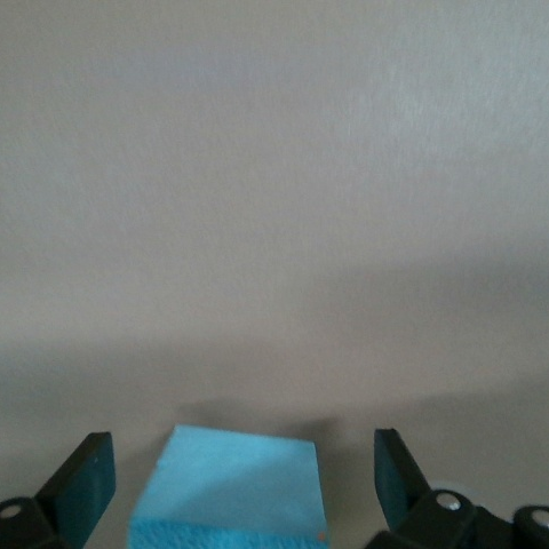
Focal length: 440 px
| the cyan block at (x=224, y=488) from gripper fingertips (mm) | 19 |
